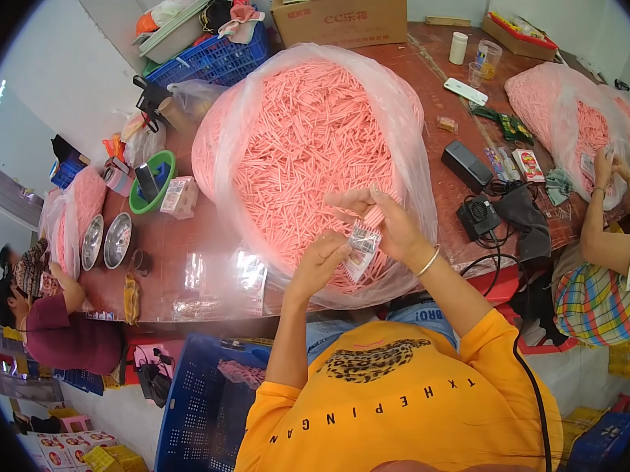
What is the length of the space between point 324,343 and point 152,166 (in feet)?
2.499

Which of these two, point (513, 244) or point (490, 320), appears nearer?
point (490, 320)

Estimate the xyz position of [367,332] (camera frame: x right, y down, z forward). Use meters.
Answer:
(0.107, 0.201, 0.468)

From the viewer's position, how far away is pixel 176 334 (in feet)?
4.248

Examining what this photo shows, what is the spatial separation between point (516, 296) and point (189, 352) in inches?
60.33

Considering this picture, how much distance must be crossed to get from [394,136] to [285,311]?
382mm

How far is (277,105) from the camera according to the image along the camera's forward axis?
0.519 metres

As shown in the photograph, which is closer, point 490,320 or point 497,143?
point 490,320

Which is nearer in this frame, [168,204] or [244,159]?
[244,159]

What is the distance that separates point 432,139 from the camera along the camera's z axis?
544 mm

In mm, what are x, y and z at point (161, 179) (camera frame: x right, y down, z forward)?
(-493, -178, 645)

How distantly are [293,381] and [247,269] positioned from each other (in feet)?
0.864

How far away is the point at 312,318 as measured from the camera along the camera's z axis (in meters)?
0.621

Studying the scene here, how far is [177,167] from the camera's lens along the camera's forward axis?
0.749 metres

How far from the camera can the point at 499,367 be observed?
8.11 inches

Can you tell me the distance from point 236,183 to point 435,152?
48.7 cm

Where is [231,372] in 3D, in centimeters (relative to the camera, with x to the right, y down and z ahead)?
(-33.2, 52.9, 79.0)

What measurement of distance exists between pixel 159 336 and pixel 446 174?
5.751ft

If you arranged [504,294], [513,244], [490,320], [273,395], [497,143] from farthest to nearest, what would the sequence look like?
[504,294], [497,143], [513,244], [273,395], [490,320]

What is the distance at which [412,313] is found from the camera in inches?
22.14

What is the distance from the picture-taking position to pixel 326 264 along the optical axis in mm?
368

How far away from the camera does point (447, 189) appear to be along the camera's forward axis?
494 mm

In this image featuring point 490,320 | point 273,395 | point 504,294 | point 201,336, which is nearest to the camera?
point 490,320
